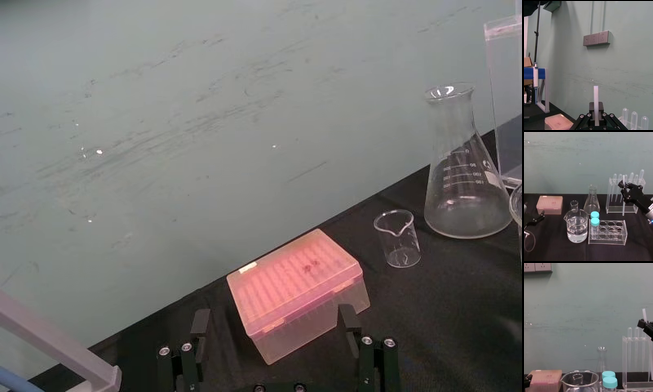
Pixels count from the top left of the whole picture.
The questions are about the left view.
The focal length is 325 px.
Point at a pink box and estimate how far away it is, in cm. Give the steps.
Pixel: (295, 289)
Edges: (242, 323), (358, 262)
Size in pixels = √((358 - 242)² + (323 - 262)²) = 131 px
Actual size ≈ 11.3 cm
Distance = focal length × actual size / size in pixels = 325 × 11.3 / 131 = 28.0 cm
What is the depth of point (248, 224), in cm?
68.9
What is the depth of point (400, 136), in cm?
74.9
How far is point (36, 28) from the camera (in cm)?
49.1
